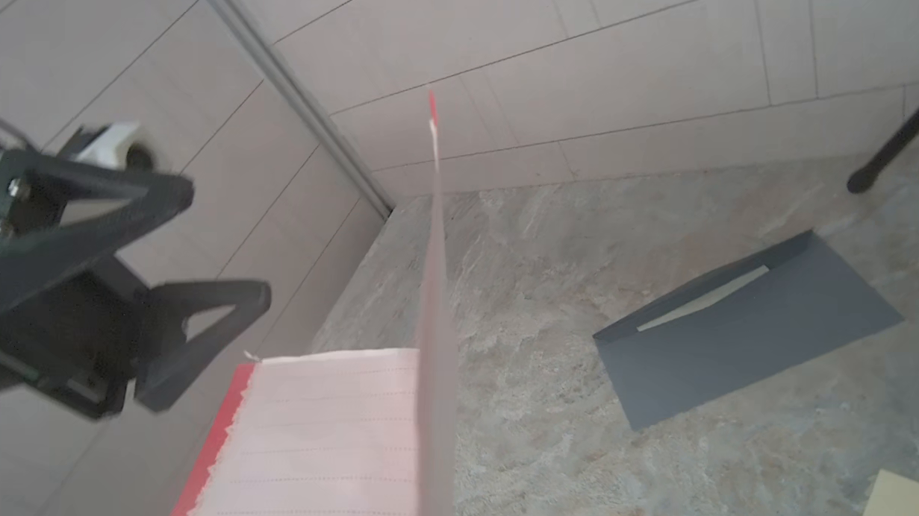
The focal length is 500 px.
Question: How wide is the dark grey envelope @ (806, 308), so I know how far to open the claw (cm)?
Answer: 11.0 cm

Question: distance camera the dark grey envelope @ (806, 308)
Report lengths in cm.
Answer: 43.7 cm

